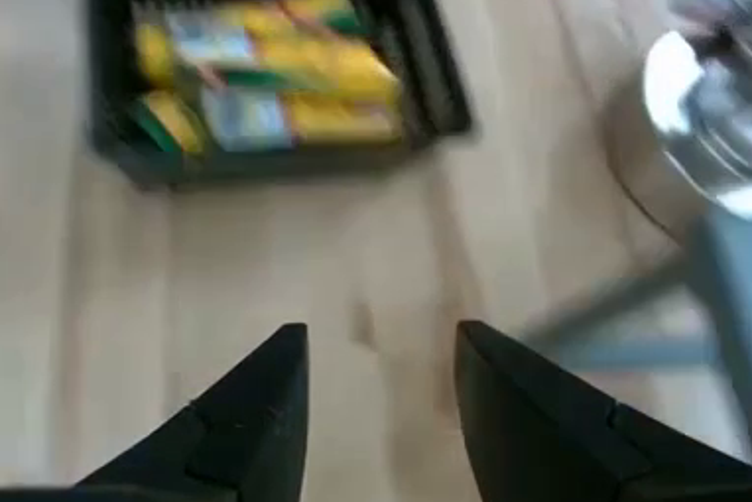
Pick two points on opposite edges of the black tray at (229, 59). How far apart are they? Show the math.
Physical size ≈ 15.1 cm
Endpoints: (89, 63), (451, 53)
Apparent size = sqrt((451 - 89)^2 + (63 - 53)^2) = 362 px
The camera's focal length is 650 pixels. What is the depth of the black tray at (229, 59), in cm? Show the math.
Distance from the camera = focal length * physical size / apparent size = 650 * 15.1 / 362 = 27.1 cm
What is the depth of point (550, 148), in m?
0.342
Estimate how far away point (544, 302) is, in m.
0.305
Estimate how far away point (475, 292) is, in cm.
30.0
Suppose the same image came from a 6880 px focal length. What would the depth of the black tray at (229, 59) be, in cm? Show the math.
Distance from the camera = focal length * physical size / apparent size = 6880 * 15.1 / 362 = 287.0 cm
